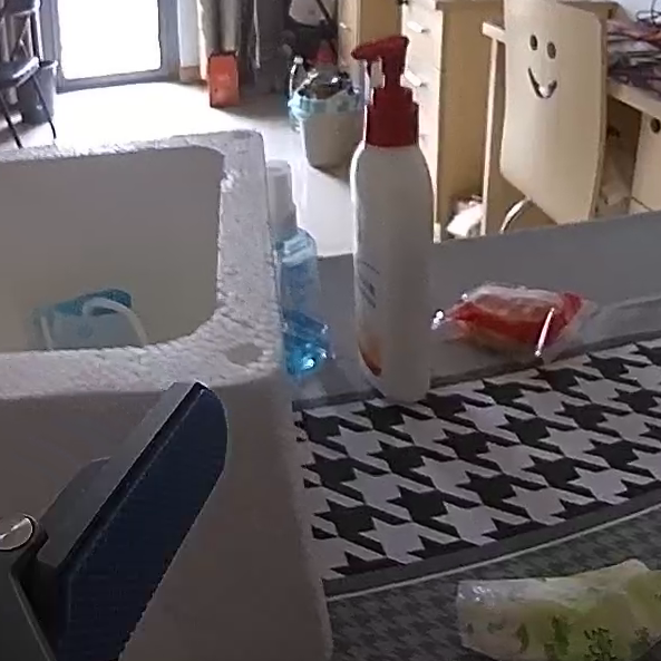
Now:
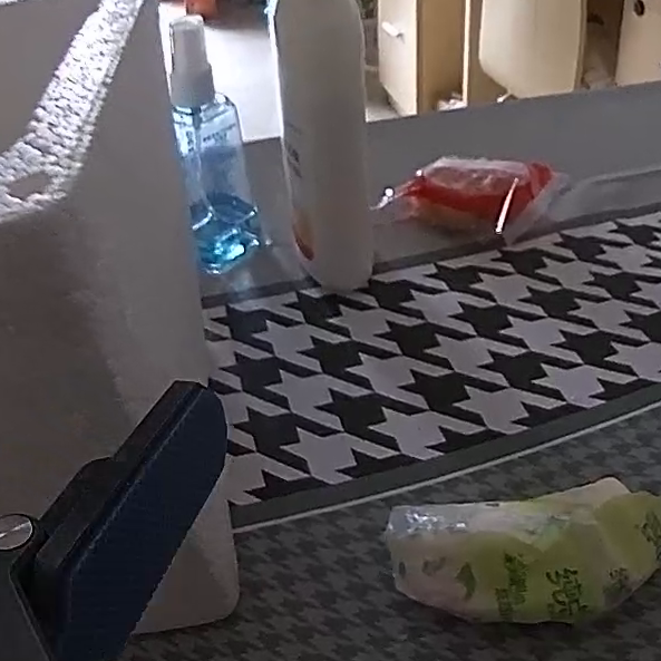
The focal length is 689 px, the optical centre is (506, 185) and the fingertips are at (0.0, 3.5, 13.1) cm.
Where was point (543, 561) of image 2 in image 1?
[582, 622]
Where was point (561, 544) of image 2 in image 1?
[597, 609]
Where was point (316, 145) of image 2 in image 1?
[390, 283]
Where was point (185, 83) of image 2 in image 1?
[273, 221]
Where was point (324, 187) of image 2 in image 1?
[395, 317]
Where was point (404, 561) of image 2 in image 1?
[471, 622]
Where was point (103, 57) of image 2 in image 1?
[254, 232]
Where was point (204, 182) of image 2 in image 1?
[284, 303]
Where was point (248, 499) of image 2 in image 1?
[334, 575]
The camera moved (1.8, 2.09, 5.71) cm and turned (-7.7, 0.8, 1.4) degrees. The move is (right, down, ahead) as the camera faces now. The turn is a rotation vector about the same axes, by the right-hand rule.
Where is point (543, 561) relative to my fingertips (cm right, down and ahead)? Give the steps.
In image 1: (582, 622)
Lens distortion: too large to triangulate
Depth: about 17.9 cm
Right of the camera: about 1.1 cm
Down from the camera: about 10.9 cm
From the fingertips = (right, down, depth) - fingertips = (1.1, 10.9, 17.9) - (0.0, 3.5, 13.1) = (1.1, 7.4, 4.8) cm
Between the fingers? no
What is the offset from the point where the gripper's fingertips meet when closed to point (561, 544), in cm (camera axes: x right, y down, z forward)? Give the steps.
In image 1: (597, 609)
Lens distortion: too large to triangulate
Depth: about 17.9 cm
Right of the camera: about 1.6 cm
Down from the camera: about 10.3 cm
From the fingertips = (right, down, depth) - fingertips = (1.6, 10.3, 17.9) - (0.0, 3.5, 13.1) = (1.6, 6.8, 4.8) cm
Between the fingers? no
